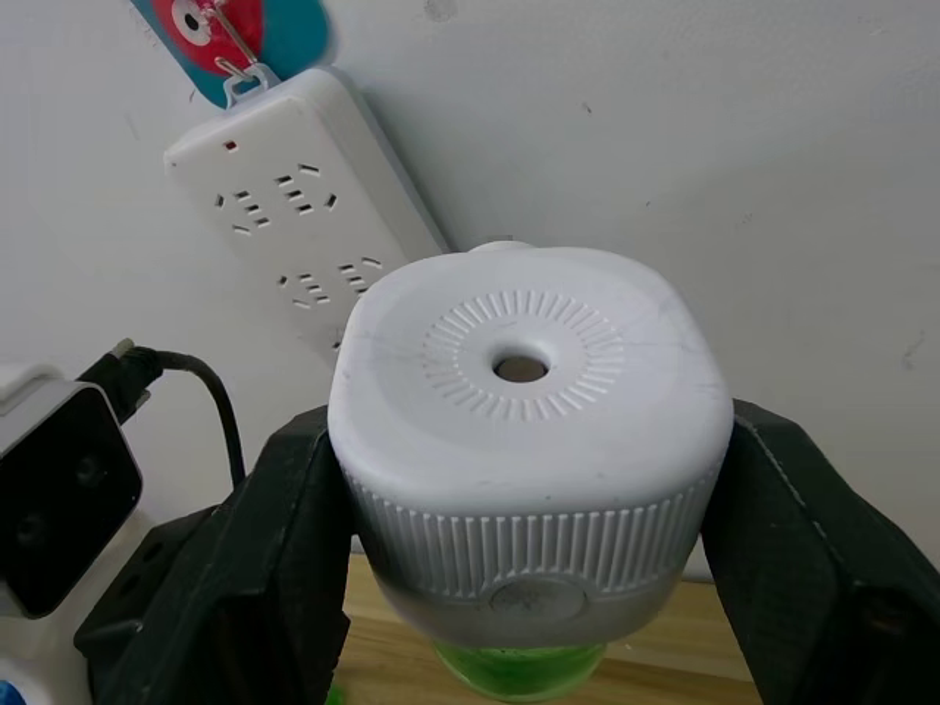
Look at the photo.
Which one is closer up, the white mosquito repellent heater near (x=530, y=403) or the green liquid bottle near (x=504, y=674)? Between the white mosquito repellent heater near (x=530, y=403) and the green liquid bottle near (x=504, y=674), the one that comes first in depth is the white mosquito repellent heater.
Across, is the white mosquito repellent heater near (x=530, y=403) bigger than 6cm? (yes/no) no
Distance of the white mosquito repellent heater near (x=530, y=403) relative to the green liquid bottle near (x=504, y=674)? In the real scene, the green liquid bottle near (x=504, y=674) and the white mosquito repellent heater near (x=530, y=403) are separated by 56mm, point to point.
